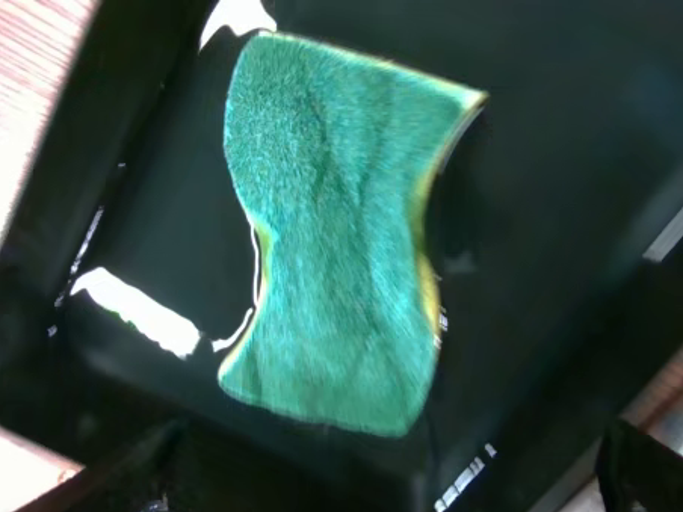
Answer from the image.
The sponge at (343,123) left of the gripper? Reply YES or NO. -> YES.
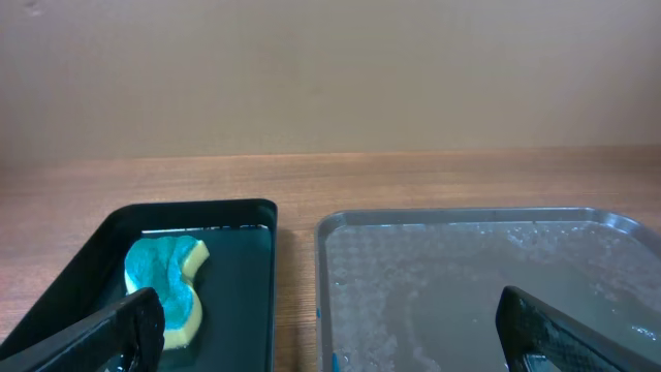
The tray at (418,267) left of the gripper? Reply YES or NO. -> NO.
